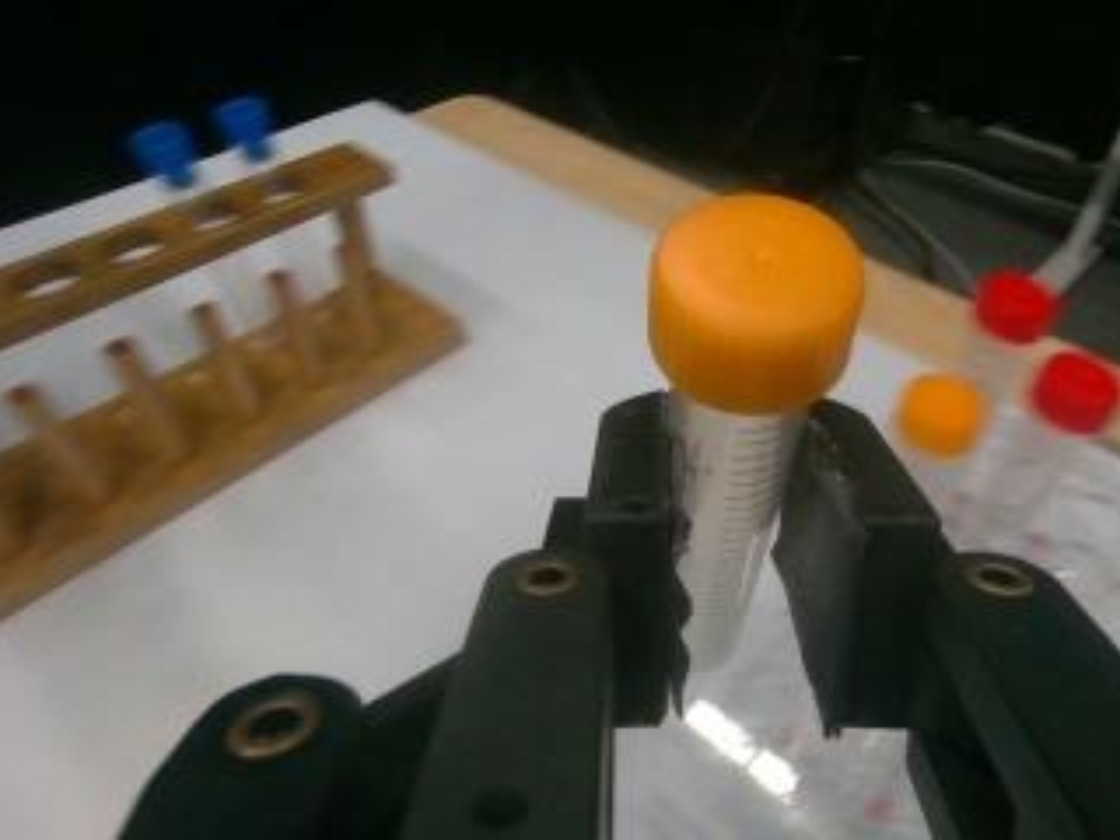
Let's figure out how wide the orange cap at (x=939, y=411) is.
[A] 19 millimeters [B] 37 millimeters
A
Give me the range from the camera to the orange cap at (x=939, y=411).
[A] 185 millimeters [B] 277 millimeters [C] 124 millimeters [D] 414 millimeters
A
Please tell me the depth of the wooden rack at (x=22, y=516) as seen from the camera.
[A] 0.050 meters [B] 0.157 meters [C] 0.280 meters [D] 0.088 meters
C
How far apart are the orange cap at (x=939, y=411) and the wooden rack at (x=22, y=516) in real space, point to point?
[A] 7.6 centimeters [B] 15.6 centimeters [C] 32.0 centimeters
C
